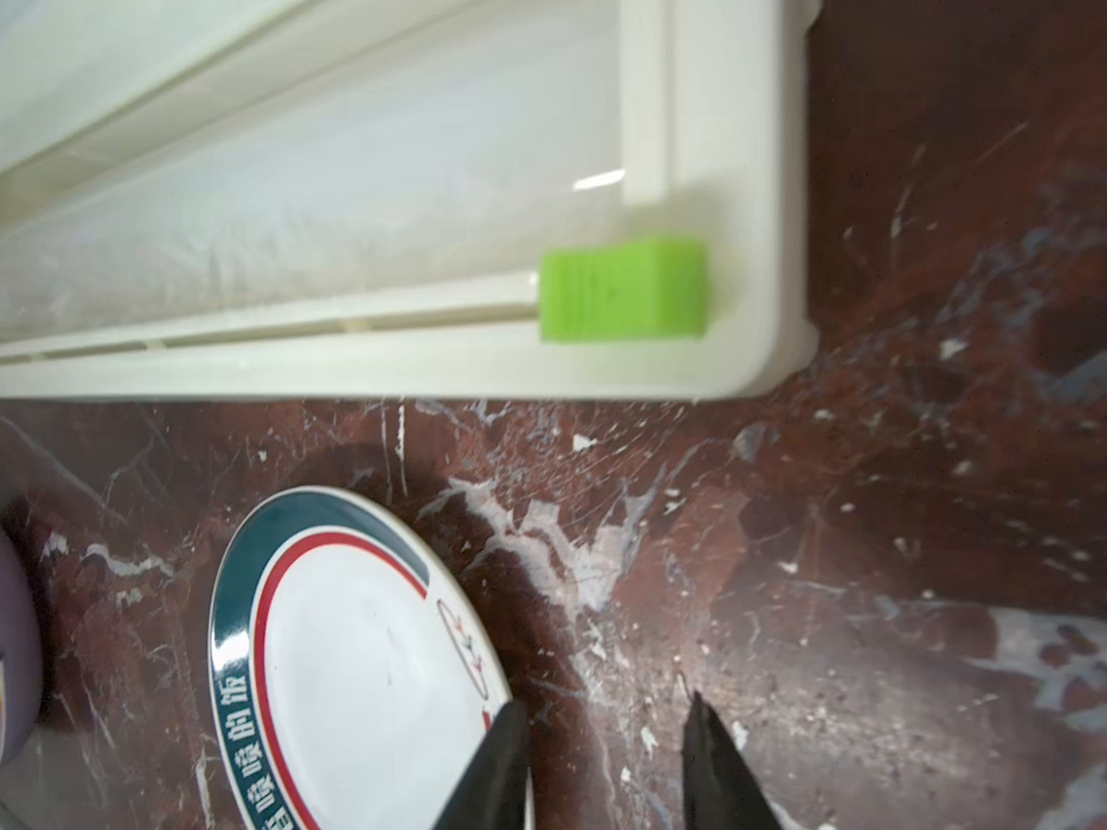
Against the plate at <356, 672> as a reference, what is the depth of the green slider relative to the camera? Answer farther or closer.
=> closer
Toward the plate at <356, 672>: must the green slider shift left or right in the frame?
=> left
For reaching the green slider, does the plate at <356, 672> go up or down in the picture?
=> up
